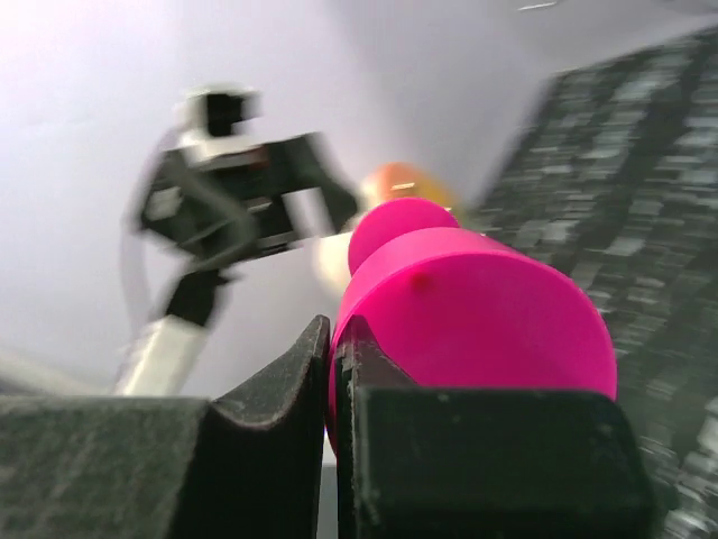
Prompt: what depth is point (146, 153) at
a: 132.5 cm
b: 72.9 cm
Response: b: 72.9 cm

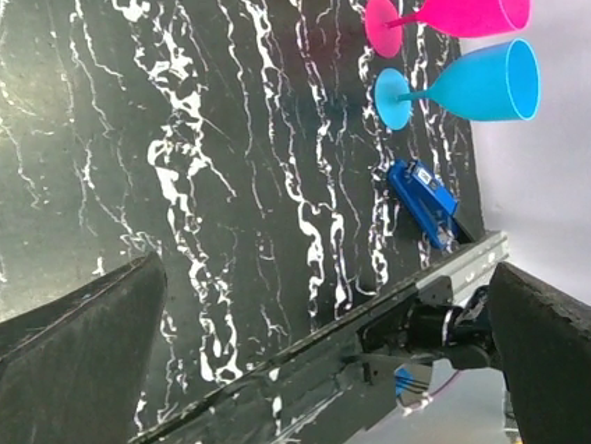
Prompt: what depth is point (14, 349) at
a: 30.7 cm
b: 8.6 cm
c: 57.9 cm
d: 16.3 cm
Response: b: 8.6 cm

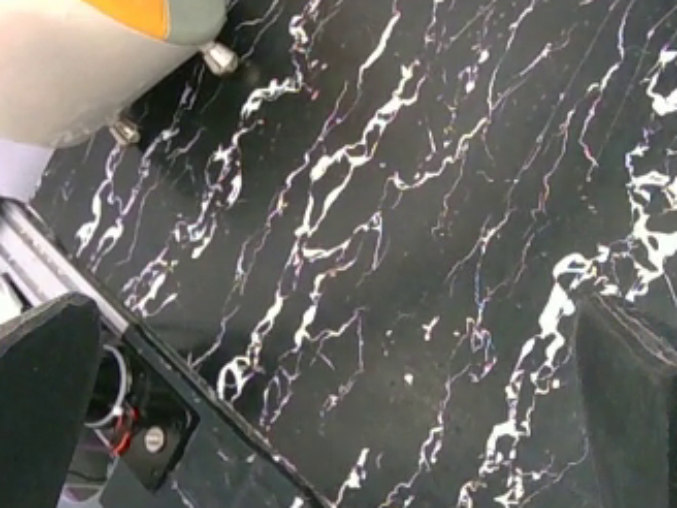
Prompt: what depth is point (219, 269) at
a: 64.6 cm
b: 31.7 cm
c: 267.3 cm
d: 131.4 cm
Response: a: 64.6 cm

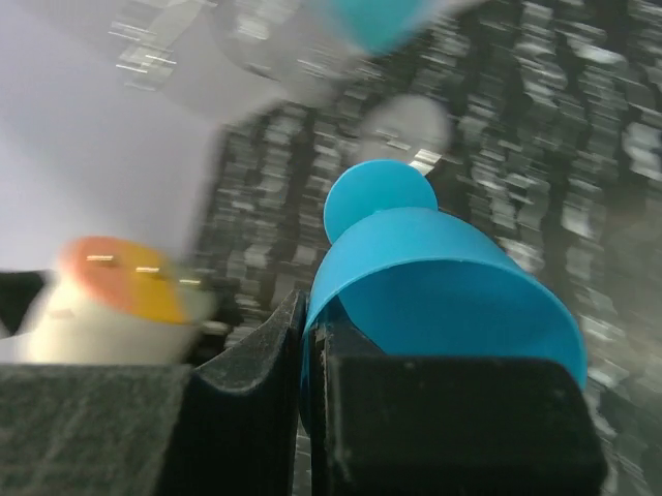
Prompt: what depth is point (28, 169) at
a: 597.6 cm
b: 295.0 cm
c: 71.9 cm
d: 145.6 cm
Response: c: 71.9 cm

